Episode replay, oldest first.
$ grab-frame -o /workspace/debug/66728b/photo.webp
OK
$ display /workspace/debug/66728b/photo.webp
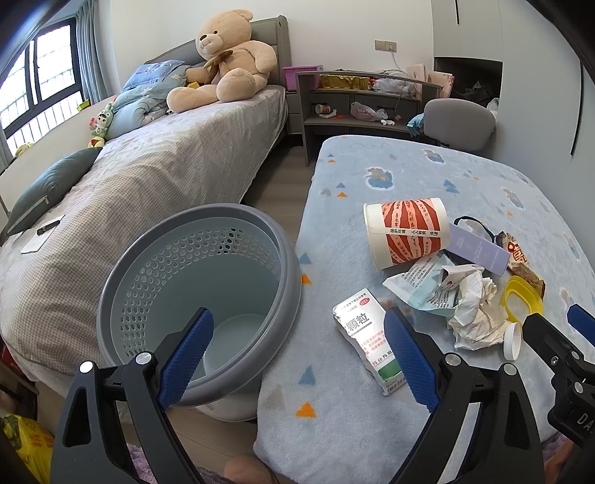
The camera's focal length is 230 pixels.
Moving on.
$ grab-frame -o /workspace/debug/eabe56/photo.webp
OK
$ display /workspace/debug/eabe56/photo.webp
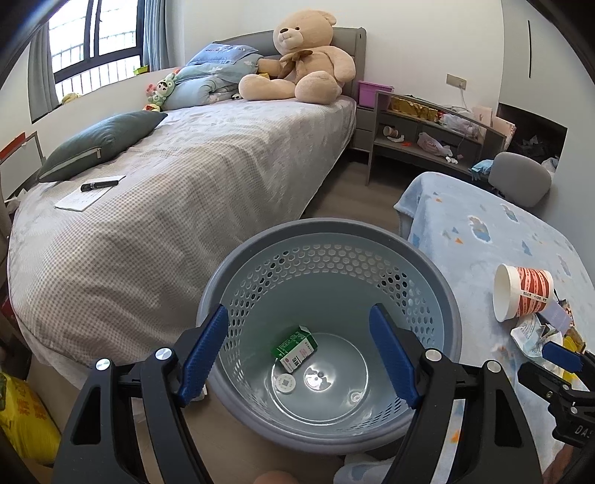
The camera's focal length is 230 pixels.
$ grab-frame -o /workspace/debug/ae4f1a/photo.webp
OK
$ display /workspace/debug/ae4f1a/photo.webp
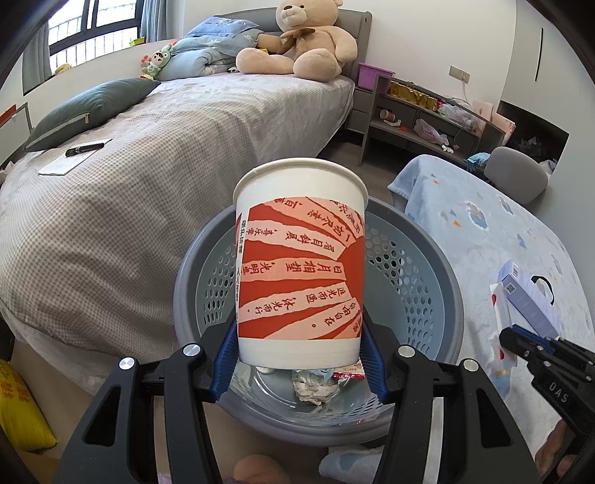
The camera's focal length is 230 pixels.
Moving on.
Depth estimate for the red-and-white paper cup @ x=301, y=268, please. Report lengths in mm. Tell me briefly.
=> 89 mm or so.
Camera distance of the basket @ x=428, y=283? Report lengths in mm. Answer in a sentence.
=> I'd say 220 mm.
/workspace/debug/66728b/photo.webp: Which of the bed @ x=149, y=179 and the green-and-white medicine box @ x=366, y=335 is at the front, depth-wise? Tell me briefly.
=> Should be the green-and-white medicine box.
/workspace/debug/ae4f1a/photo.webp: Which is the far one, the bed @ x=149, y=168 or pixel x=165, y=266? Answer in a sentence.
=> It's pixel x=165, y=266.
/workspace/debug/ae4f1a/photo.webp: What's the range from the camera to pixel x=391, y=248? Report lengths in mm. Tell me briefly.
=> Maybe 270 mm.
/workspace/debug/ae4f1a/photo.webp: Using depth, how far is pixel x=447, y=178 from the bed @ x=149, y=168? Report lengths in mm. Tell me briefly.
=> 585 mm or so.
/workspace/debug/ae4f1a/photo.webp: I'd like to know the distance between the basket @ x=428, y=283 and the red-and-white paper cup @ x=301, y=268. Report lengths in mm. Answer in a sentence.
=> It comes to 193 mm.
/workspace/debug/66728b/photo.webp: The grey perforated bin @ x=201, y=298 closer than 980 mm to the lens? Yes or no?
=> yes
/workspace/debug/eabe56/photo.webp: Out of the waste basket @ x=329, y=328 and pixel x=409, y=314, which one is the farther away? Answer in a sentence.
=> The more distant is the waste basket @ x=329, y=328.
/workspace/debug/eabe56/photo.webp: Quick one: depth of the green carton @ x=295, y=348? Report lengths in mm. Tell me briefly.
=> About 390 mm.
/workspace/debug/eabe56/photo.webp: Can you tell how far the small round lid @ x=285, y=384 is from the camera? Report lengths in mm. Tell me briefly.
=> Depth: 369 mm.
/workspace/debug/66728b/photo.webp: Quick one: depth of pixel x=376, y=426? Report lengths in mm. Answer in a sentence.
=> That's 136 mm.
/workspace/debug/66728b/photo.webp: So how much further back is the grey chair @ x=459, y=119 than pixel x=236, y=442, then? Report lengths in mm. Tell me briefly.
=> 207 mm farther.
